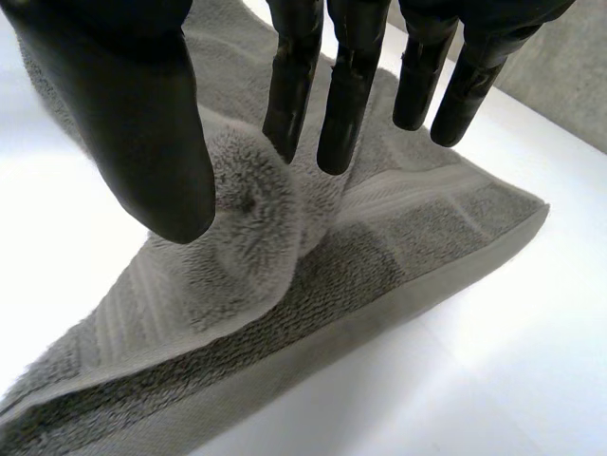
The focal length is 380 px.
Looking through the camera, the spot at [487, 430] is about 19.4 centimeters away.
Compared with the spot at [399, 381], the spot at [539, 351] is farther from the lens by 4.1 centimeters.
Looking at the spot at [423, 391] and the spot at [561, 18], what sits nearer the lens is the spot at [423, 391].
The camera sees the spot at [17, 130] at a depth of 24.7 centimeters.
